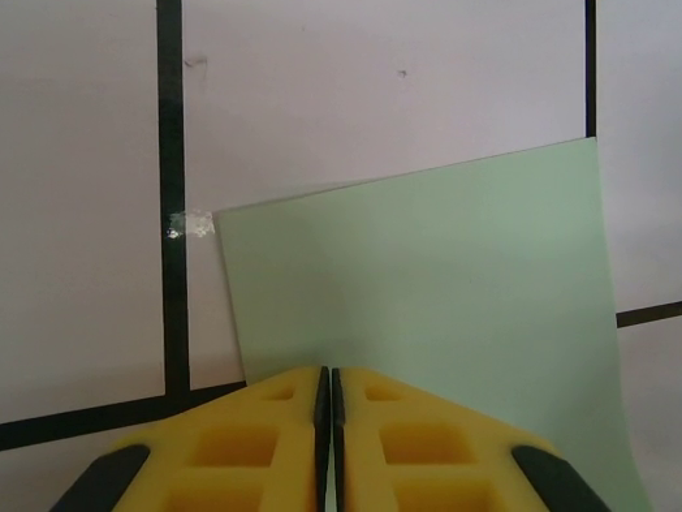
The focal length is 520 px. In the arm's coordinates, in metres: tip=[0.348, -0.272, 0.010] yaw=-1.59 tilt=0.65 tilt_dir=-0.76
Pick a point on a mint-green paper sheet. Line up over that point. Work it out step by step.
Mint-green paper sheet: at (457, 280)
Where the gripper would land: (324, 386)
Gap right in the picture: about 0.031 m
Gap up in the picture: about 0.018 m
Picture right, in the arm's axes = (cos(yaw), sin(yaw)) = (cos(-1.59), sin(-1.59)) = (-0.019, -1.000)
Picture up, in the arm's axes = (-sin(yaw), cos(yaw)) = (1.000, -0.019)
Move = gap right * picture right + gap up * picture up = 0.031 * (-0.019, -1.000) + 0.018 * (1.000, -0.019) = (0.017, -0.031) m
Target = tip + move = (0.348, -0.272) + (0.017, -0.031) = (0.365, -0.303) m
Distance to move = sqrt(0.017^2 + (-0.031)^2) = 0.035 m
Already lined up (within 0.02 m)? 0.035 >= 0.02, so no
